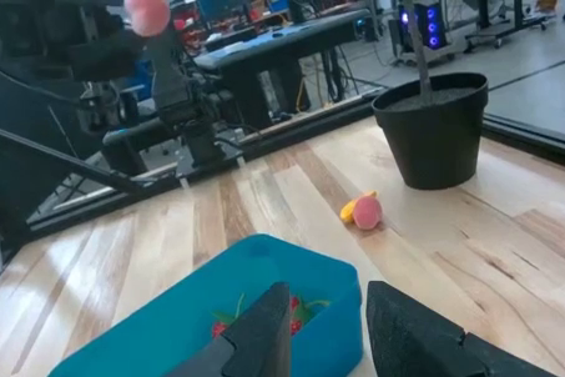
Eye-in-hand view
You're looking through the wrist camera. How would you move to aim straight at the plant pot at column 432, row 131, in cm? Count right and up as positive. [13.2, 0.2]
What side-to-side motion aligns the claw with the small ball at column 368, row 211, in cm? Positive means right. 6.9
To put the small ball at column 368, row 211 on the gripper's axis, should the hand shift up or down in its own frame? down
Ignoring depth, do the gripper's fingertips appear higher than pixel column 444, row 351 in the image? yes
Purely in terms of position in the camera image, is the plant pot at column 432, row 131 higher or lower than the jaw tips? higher
